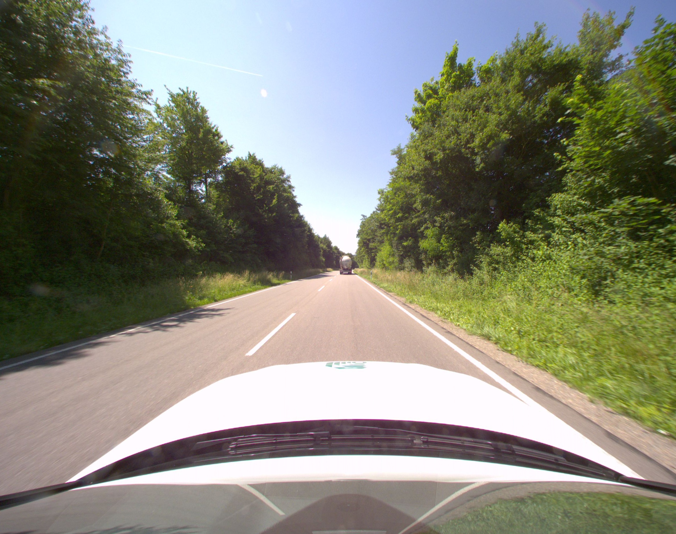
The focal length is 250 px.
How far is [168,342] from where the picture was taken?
534cm

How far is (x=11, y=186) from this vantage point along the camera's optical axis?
9.22 metres

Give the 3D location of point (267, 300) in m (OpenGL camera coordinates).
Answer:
(-3.54, -1.63, -11.83)

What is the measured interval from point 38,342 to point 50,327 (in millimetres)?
1163

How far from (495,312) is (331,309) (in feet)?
16.8

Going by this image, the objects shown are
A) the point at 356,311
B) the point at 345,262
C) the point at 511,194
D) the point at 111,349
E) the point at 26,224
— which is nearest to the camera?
the point at 111,349

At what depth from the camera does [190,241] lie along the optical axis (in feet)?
62.3

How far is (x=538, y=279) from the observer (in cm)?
844

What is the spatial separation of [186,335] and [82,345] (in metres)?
1.81

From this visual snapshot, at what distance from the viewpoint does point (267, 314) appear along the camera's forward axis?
842cm

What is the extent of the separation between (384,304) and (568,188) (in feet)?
27.0

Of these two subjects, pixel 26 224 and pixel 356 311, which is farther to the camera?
pixel 26 224

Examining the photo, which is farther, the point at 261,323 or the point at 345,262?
the point at 345,262

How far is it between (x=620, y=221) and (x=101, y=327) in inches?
562

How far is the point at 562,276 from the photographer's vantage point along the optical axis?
7.60 m

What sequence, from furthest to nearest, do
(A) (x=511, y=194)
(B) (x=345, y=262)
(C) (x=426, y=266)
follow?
(B) (x=345, y=262) → (C) (x=426, y=266) → (A) (x=511, y=194)

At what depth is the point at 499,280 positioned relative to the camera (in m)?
10.4

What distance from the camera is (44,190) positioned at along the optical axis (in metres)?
10.1

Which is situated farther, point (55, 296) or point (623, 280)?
point (55, 296)

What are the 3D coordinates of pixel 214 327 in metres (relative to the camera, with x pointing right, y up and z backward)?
(-3.36, -1.61, -6.62)

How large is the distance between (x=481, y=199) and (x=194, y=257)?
21.3 meters

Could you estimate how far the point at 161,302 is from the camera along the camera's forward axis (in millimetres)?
10441

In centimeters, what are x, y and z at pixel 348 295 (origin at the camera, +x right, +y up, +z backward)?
(31, -158, -1346)
